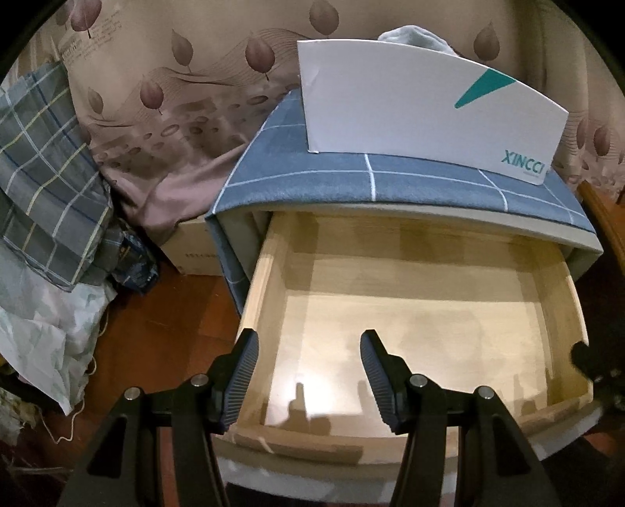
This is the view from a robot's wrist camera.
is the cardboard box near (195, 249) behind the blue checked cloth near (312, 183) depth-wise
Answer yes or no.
yes
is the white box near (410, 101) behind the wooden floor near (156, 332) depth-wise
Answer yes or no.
no
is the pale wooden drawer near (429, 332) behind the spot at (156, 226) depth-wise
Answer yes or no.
no
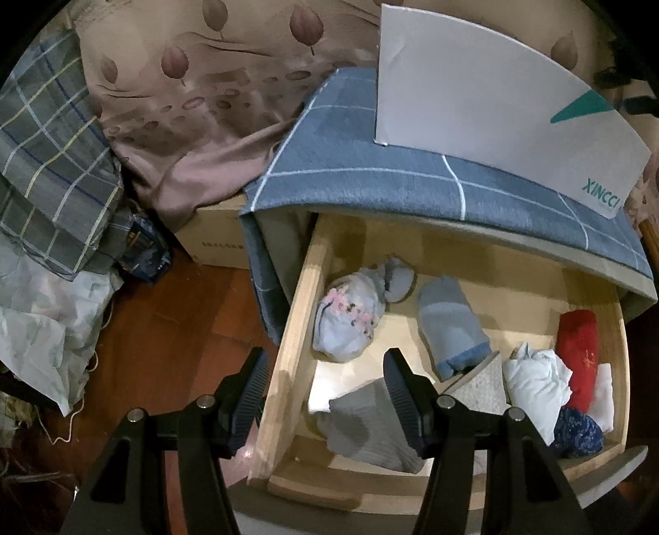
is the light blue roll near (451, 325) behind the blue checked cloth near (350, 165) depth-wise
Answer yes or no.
yes
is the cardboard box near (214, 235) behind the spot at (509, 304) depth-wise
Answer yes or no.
yes
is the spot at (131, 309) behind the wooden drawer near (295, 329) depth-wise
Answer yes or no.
yes
